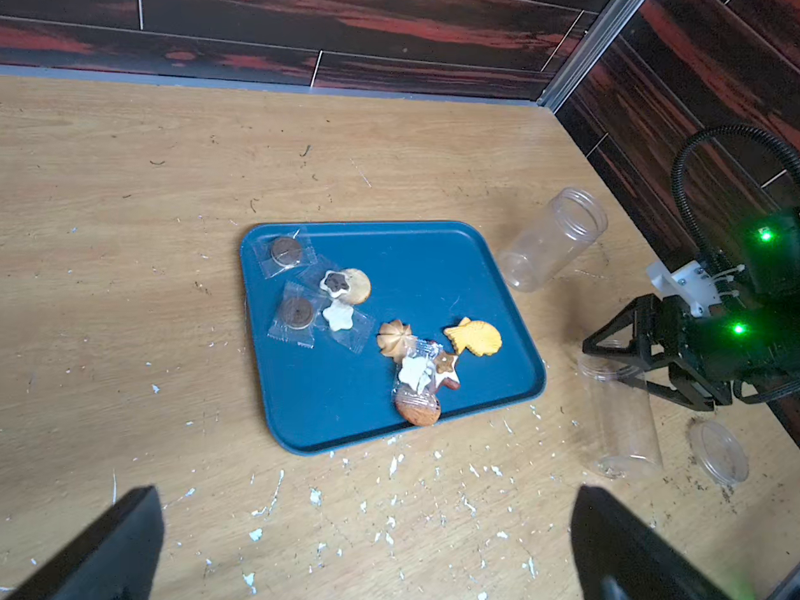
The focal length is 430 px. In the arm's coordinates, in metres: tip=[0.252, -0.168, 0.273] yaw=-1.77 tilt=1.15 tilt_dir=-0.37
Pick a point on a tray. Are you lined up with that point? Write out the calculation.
Tray: pixel (427, 264)
Going straight down, the gripper lands at: (227, 583)
Gap right in the image ≈ 0.179 m
Gap up in the image ≈ 0.294 m
Image right, in the arm's axes = (cos(yaw), sin(yaw)) = (cos(-1.77), sin(-1.77)) = (-0.198, -0.980)
Image up, in the arm's axes = (-sin(yaw), cos(yaw)) = (0.980, -0.198)
Move = gap right × image right + gap up × image up = 0.179 × (-0.198, -0.980) + 0.294 × (0.980, -0.198) = (0.253, -0.234) m
Goal = tip + move = (0.252, -0.168) + (0.253, -0.234) = (0.505, -0.402) m
Distance to move = √(0.253² + (-0.234)²) = 0.345 m
Lined up (within 0.02 m)? 0.345 ≥ 0.02, so no
